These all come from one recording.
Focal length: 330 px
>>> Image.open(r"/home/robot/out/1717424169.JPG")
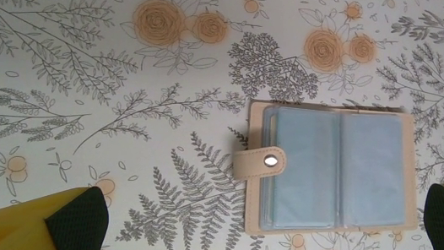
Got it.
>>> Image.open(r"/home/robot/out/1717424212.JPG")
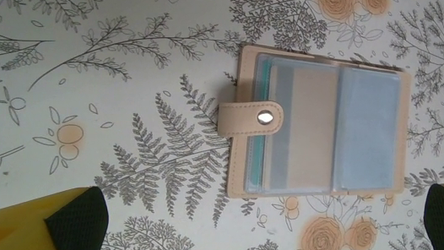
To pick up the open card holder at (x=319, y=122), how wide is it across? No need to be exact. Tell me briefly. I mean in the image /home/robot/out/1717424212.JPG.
Side to side, the width of the open card holder at (x=319, y=122) is about 10 cm.
